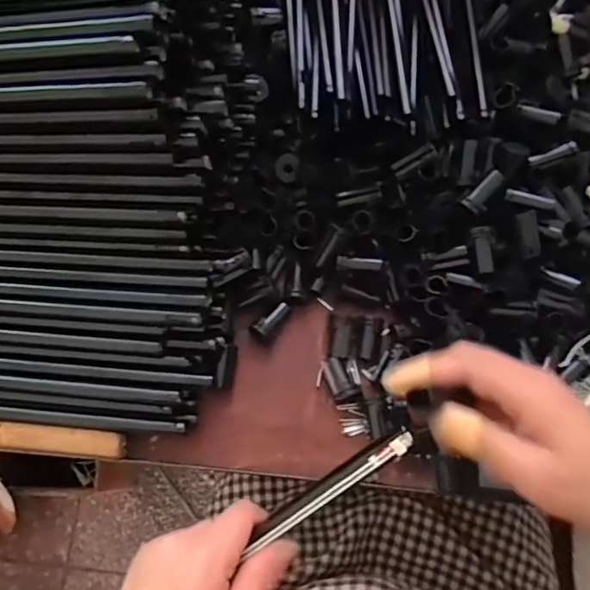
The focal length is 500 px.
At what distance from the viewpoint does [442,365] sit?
26.4cm

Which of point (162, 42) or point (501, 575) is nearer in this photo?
point (162, 42)

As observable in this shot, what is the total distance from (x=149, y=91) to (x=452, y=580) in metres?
0.492

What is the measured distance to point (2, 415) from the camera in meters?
0.351

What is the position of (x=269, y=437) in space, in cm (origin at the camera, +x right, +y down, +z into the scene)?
(-2.0, 11.1, 38.6)

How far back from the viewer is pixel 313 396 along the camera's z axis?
0.398m

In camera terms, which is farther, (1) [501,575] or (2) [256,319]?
(1) [501,575]

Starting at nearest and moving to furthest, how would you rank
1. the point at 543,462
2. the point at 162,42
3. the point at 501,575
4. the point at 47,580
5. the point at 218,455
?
the point at 543,462 → the point at 162,42 → the point at 218,455 → the point at 501,575 → the point at 47,580

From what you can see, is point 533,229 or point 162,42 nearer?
point 162,42

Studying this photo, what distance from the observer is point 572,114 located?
1.353 ft

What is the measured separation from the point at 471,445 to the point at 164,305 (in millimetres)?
217

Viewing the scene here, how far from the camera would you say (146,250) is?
1.150 ft

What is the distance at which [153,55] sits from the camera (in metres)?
0.300

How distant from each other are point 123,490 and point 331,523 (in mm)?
676

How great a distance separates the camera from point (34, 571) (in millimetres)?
941

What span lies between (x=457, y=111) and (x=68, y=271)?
1.006 ft

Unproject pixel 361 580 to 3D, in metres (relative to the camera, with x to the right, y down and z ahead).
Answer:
(0.056, 0.241, 0.416)

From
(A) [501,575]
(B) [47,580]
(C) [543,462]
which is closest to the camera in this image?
(C) [543,462]

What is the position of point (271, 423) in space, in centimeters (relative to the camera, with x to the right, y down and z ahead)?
(-1.9, 10.2, 39.0)

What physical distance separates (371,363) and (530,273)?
5.46 inches

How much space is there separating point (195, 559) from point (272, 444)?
0.144 metres

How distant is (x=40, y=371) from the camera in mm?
355

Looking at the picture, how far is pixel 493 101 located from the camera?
40.8 centimetres
